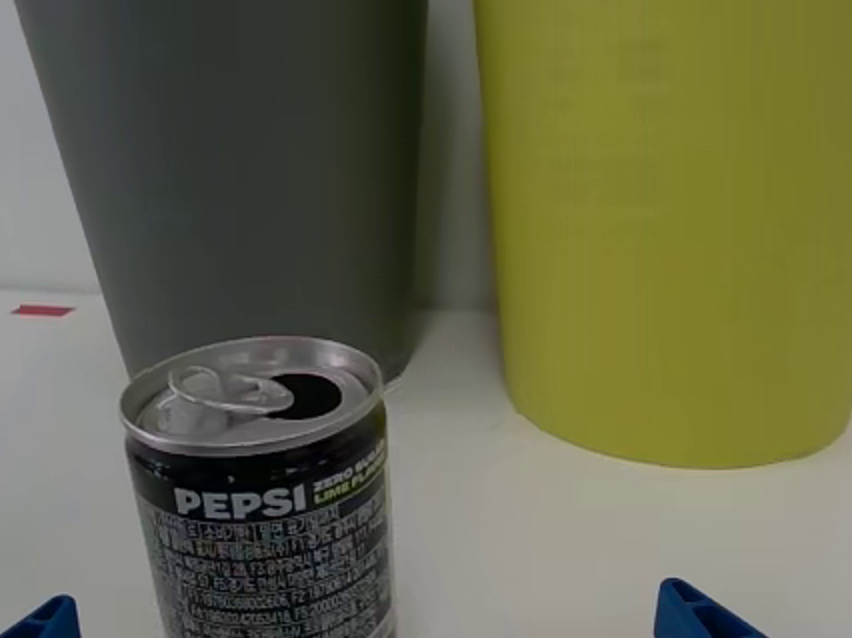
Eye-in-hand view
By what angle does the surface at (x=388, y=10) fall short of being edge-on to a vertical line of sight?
~8 degrees
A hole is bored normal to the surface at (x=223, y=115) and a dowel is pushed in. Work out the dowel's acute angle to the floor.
~8 degrees
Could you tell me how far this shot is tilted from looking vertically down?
~71 degrees
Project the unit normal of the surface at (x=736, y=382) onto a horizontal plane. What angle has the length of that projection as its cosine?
~4 degrees
